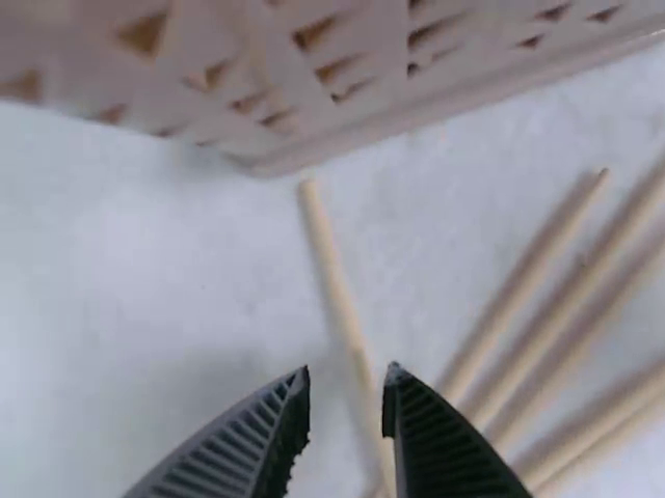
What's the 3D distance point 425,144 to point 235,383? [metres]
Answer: Close to 0.095 metres.
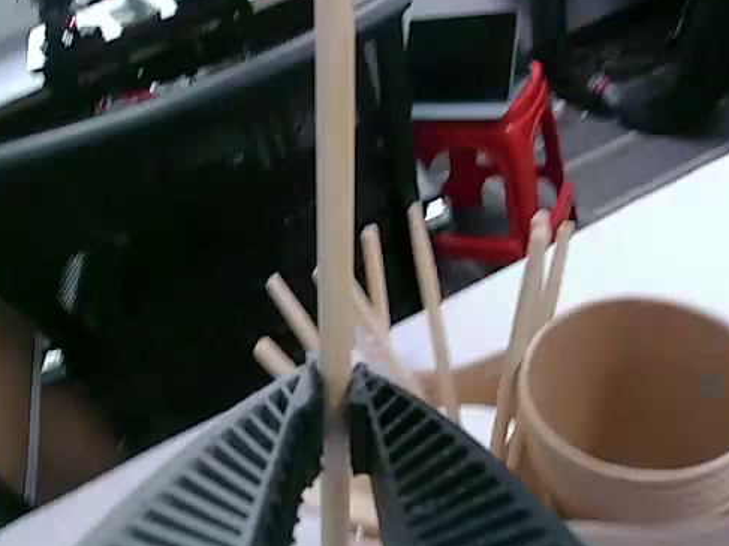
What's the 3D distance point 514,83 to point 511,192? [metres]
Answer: Close to 0.220 metres.
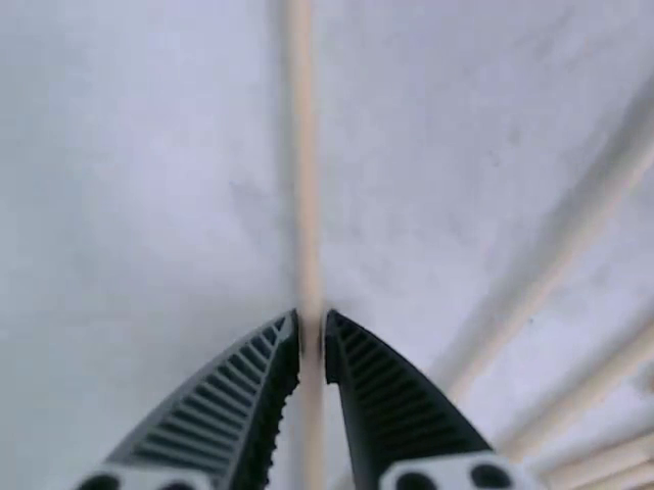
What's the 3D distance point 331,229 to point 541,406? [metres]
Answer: Close to 0.079 metres.
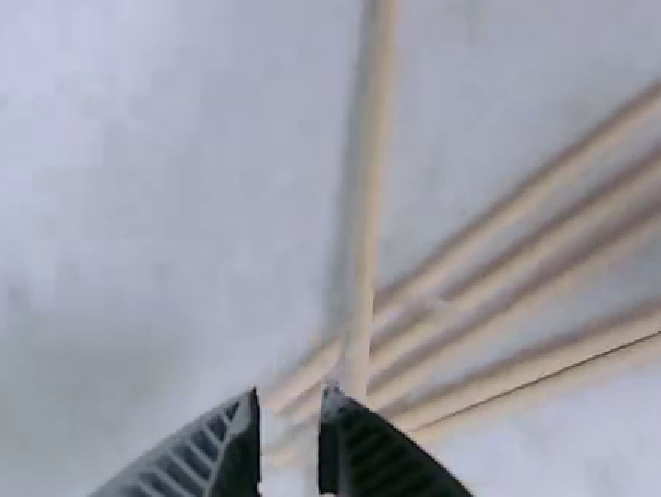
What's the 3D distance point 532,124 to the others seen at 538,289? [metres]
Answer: Close to 0.044 metres.
